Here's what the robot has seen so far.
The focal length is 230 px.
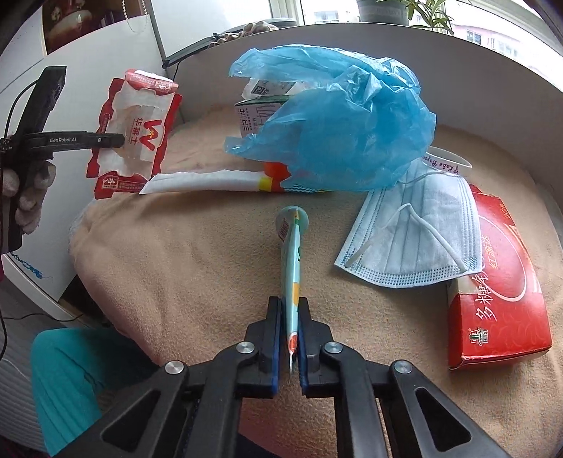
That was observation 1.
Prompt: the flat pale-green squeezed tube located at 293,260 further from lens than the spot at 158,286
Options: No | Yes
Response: No

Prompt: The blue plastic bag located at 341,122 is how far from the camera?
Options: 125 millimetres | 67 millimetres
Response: 125 millimetres

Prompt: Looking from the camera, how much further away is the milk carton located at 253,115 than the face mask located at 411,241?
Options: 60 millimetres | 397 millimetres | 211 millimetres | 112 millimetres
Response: 112 millimetres

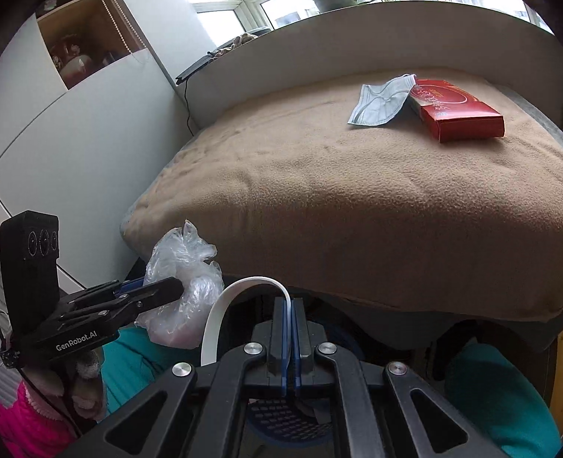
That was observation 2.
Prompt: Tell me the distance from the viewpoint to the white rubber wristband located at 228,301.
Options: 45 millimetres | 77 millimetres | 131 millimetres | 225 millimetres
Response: 131 millimetres

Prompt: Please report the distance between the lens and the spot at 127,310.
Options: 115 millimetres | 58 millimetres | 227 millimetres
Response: 115 millimetres

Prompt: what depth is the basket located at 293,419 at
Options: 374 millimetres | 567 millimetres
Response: 374 millimetres

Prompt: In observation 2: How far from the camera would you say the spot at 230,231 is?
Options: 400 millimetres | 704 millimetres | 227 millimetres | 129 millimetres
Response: 227 millimetres

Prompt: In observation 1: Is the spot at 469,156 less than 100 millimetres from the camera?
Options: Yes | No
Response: No

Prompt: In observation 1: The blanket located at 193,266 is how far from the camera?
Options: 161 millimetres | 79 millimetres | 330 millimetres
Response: 161 millimetres

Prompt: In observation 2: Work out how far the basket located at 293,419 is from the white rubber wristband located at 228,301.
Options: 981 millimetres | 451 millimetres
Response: 451 millimetres

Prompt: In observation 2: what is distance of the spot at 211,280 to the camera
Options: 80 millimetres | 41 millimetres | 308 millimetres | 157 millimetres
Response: 157 millimetres

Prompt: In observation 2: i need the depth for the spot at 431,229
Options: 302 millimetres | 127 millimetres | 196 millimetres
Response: 127 millimetres

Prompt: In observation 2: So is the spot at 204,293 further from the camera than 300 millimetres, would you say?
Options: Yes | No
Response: No

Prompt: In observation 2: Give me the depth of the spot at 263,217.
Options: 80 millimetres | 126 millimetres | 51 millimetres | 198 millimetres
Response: 198 millimetres

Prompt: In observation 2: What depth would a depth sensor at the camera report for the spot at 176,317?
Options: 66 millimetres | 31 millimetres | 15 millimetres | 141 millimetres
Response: 141 millimetres

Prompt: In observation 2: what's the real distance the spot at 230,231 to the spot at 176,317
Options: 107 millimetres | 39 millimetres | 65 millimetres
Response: 107 millimetres

